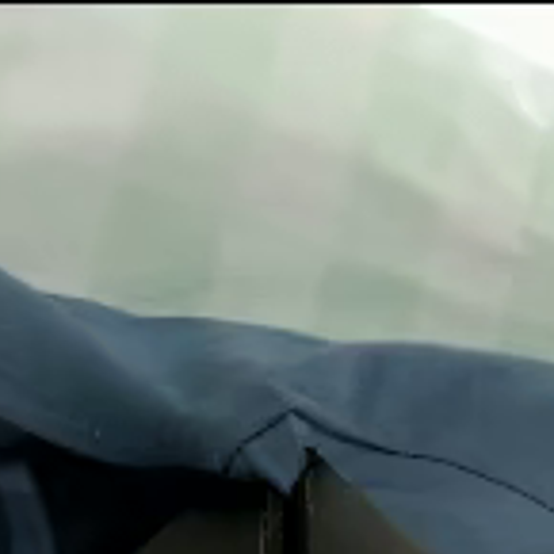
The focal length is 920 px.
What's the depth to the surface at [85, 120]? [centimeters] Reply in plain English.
Roughly 30.0 cm from the viewpoint.
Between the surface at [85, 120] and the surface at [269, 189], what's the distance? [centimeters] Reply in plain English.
I get 6.5 cm.
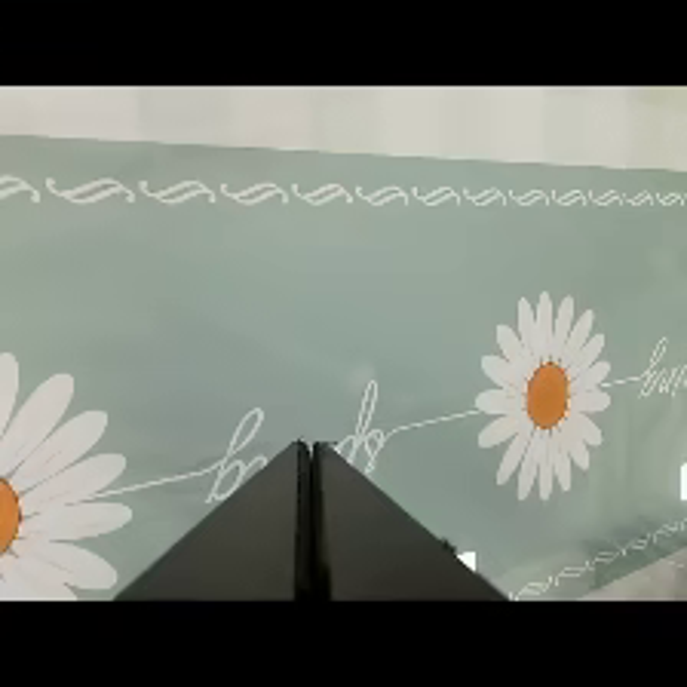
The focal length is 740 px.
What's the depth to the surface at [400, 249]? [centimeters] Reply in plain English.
Roughly 36.4 cm from the viewpoint.
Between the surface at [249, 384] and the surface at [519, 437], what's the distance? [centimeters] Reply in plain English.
I get 18.1 cm.
